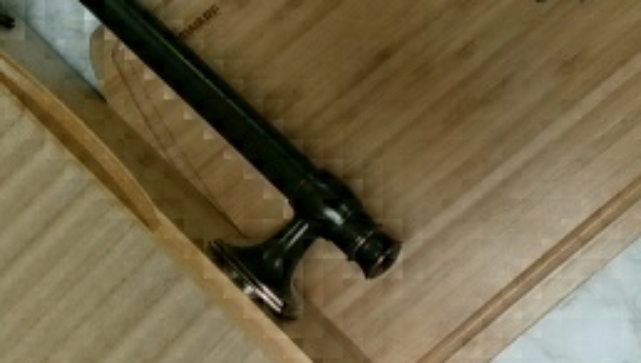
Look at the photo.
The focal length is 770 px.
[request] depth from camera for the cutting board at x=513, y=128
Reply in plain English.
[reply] Approximately 419 millimetres.
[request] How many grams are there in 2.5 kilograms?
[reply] There are 2,500 grams in 2.5 kilograms.
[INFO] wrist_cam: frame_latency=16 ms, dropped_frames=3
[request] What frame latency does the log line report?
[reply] 16 ms
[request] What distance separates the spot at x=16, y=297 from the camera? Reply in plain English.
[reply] About 461 millimetres from the camera.
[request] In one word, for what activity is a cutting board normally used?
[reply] Chopping
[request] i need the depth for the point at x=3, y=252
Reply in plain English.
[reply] I'd say 464 millimetres.
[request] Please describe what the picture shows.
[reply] The picture shows a dark, glossy bar with a flared mounting base lying across light brown wooden boards, with a pale marbled surface visible at the edges.
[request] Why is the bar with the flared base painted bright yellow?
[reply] It is not yellow; it is black.
